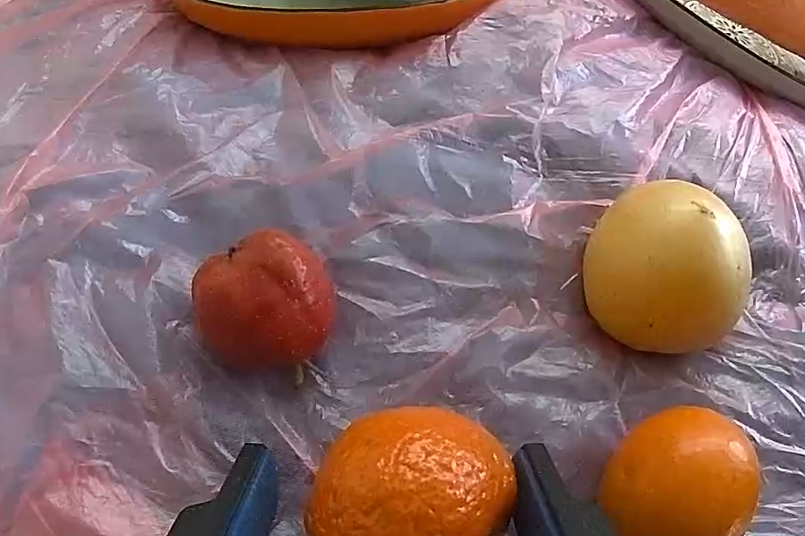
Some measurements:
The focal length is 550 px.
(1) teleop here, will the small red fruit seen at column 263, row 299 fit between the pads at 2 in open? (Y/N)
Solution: Y.
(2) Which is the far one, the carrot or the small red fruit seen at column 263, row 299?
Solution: carrot
